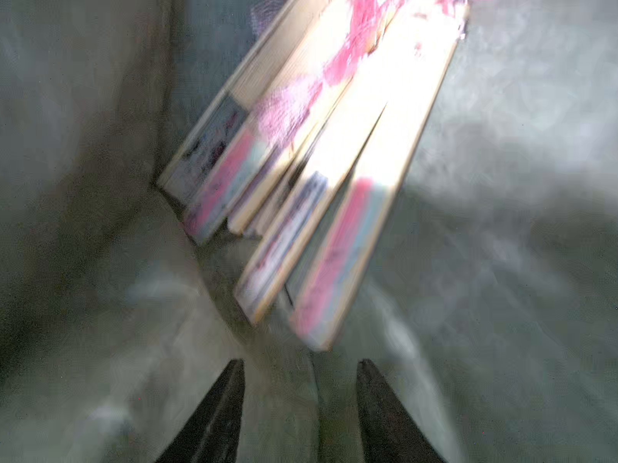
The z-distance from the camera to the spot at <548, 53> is 12 centimeters.
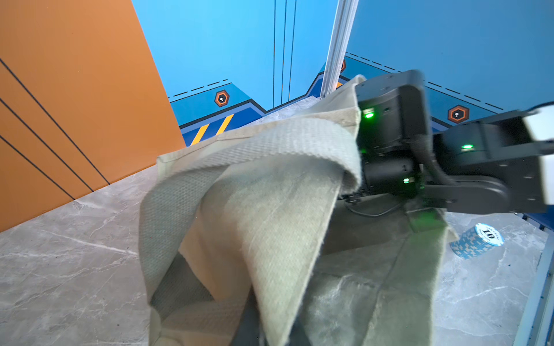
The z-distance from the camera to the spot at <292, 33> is 57 centimeters.
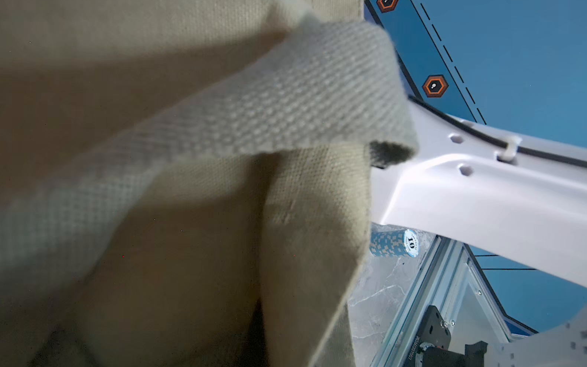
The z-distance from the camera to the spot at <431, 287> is 54 centimeters.
